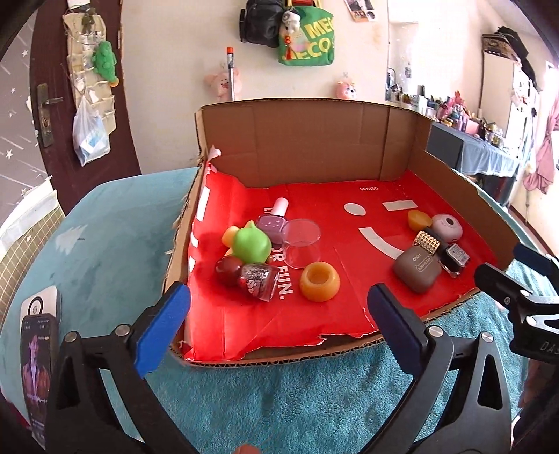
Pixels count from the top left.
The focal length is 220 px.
What's the distance from my viewpoint to the surface at (229,55)? Use a full sentence. Relative to the camera, the surface at (229,55) sits at a depth of 0.861 m.
Say the depth of the surface at (291,295). Use a full sentence. In this image, the depth of the surface at (291,295) is roughly 0.185 m.
Now find how far the surface at (383,62) is from the surface at (229,55). Use a full sentence. The surface at (229,55) and the surface at (383,62) sit about 1.016 m from each other.
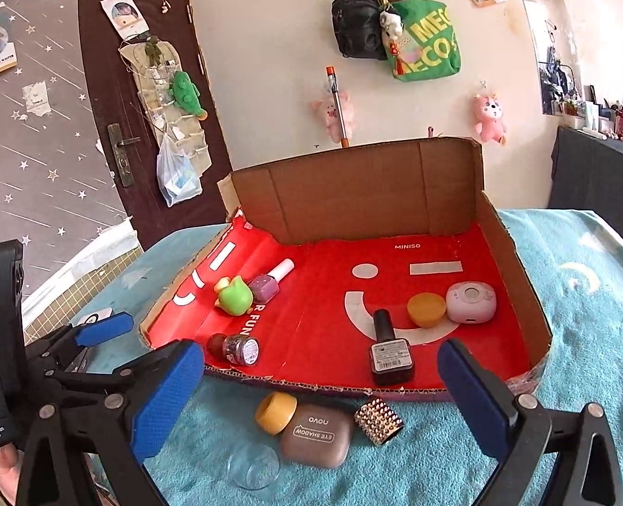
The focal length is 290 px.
What's the distance from my viewpoint to the surface at (144,141)? Use a full sentence. Relative to the camera, the surface at (144,141) sits at a depth of 0.965 m.
Say the depth of the surface at (182,166). Use a full sentence. In this image, the depth of the surface at (182,166) is roughly 1.066 m.
Now find how far the surface at (144,141) is from the surface at (124,127). Use a full sentence. The surface at (124,127) and the surface at (144,141) sit about 0.119 m from each other.
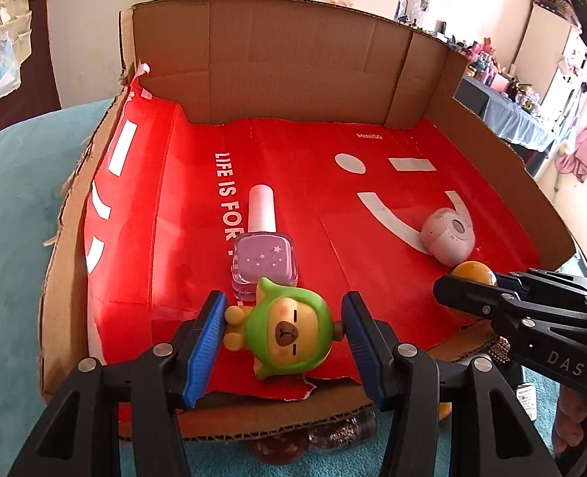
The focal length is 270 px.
What's the distance from my viewpoint to the surface at (106,107)? Use a full sentence. Relative to the camera, the surface at (106,107) sits at a depth of 0.267 m.
Say the depth of the surface at (134,188). Use a full sentence. In this image, the depth of the surface at (134,188) is roughly 0.147 m.
Now find how far the surface at (134,188) is from the surface at (293,70). Use a full sentence. The surface at (293,70) and the surface at (134,188) sit about 0.186 m from each other.
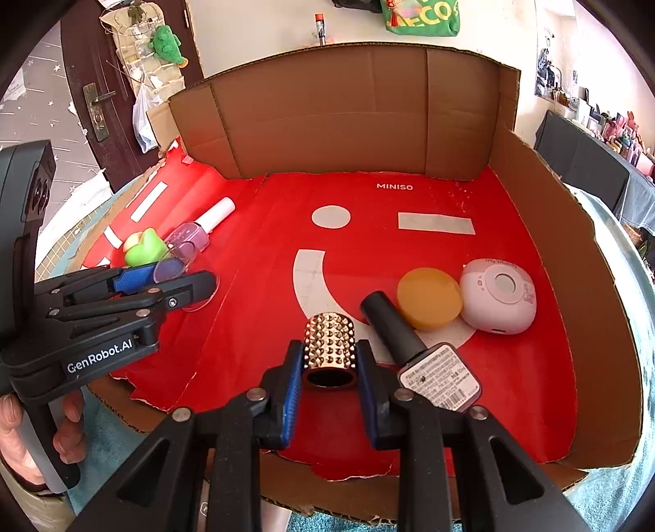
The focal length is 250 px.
What's the distance from my viewpoint to the surface at (410,153)? Use a full sentence. Relative to the camera, the surface at (410,153) sits at a depth of 0.212 m.
Say the depth of the surface at (230,350). Use a full sentence. In this image, the depth of the surface at (230,350) is roughly 0.137 m.
Now find how far the surface at (385,324) is from the surface at (357,289). Use a full sentence. The surface at (357,289) and the surface at (385,324) sit about 0.041 m from each other.
